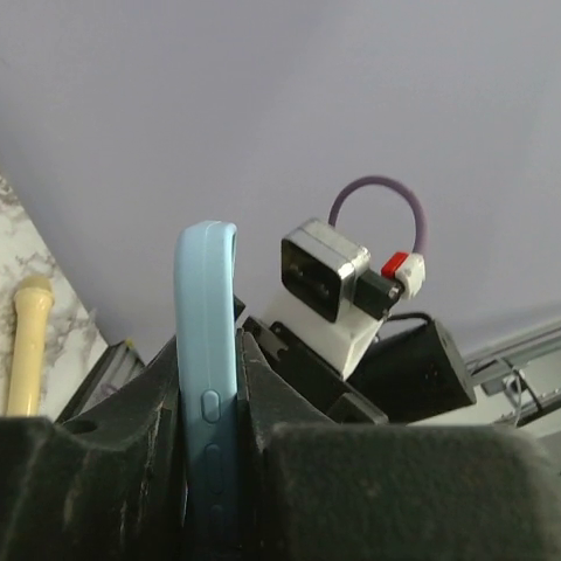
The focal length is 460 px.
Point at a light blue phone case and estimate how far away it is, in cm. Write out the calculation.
Location: (205, 248)
Opposite edges: (180, 384), (236, 383)
Apparent size = √((236 − 180)² + (384 − 383)²) = 56 px
Real size ≈ 1.2 cm
Distance = focal length × real size / apparent size = 460 × 1.2 / 56 = 9.9 cm
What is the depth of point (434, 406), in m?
0.266
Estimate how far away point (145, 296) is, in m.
0.811
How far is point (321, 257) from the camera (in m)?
0.225
